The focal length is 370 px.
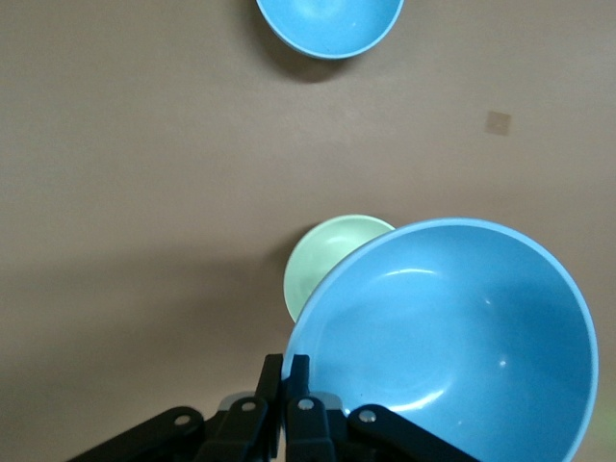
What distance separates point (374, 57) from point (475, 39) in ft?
0.383

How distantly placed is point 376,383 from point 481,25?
0.400 metres

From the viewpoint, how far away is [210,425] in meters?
0.115

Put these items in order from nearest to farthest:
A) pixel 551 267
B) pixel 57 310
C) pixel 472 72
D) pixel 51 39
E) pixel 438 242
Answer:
pixel 551 267, pixel 438 242, pixel 51 39, pixel 57 310, pixel 472 72

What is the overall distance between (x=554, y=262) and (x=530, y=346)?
43mm

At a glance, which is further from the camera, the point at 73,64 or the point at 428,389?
the point at 73,64

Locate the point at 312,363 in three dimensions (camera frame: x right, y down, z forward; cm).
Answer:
(0.1, 5.9, 17.2)

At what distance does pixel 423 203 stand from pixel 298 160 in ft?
0.492

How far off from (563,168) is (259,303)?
0.395 meters

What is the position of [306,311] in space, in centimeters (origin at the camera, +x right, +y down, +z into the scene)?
(-0.2, 2.9, 14.3)

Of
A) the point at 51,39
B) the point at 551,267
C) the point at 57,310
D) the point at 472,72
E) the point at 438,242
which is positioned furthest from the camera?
the point at 472,72

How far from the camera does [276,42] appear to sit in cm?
36.4

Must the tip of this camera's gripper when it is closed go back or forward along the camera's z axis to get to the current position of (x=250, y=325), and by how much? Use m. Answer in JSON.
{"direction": "forward", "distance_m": 0.244}

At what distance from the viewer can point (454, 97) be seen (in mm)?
406

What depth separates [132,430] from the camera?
0.105m

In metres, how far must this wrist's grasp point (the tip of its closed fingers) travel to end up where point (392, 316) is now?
0.055

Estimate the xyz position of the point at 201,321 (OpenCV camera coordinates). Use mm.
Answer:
(-117, 93, 397)

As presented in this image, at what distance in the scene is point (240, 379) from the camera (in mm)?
417

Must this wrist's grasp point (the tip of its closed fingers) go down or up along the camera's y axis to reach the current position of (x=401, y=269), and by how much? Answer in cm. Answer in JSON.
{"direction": "up", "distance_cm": 4.6}

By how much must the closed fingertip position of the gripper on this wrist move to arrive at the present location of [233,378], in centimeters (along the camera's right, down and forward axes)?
(-7.6, 9.8, 25.1)

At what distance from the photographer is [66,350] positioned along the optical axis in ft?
1.236

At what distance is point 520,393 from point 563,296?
48mm

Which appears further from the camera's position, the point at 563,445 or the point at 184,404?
the point at 184,404

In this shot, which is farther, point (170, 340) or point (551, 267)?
point (170, 340)

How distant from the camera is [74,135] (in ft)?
1.130

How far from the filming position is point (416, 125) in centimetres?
40.3

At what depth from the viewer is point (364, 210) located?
409 millimetres
